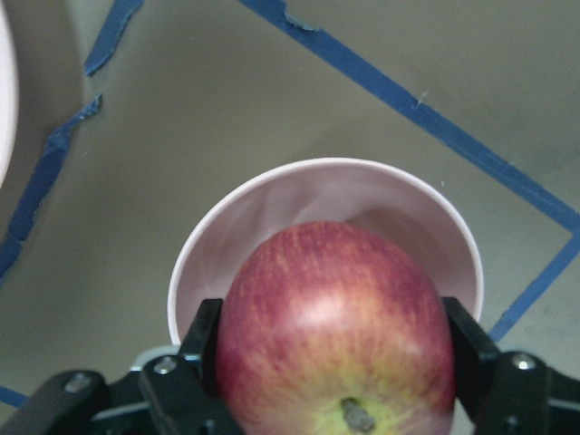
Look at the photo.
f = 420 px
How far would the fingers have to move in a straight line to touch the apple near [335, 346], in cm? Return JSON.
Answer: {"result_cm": 5.3}
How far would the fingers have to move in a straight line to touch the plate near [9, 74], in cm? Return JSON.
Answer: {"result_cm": 14.3}
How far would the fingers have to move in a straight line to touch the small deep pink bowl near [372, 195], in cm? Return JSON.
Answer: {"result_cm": 6.7}
